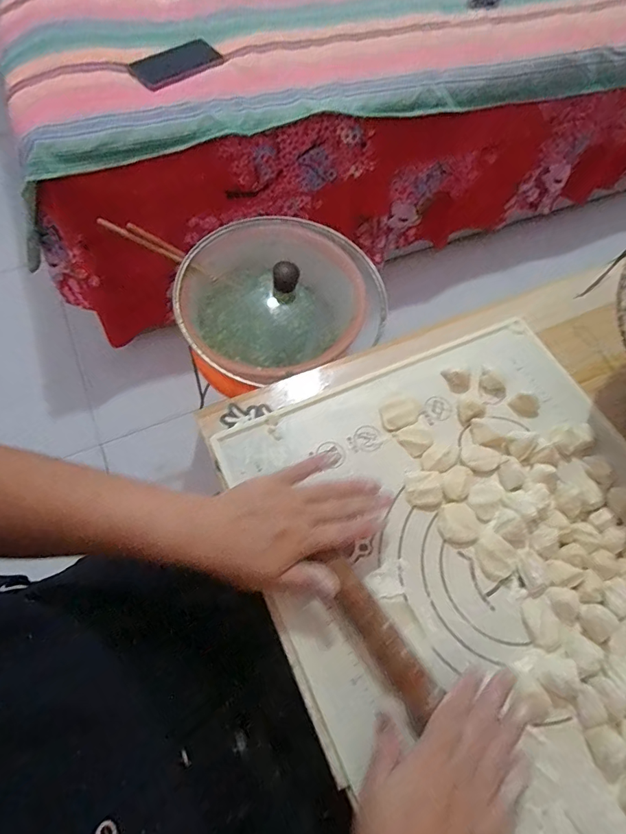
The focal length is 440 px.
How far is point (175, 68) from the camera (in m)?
0.79
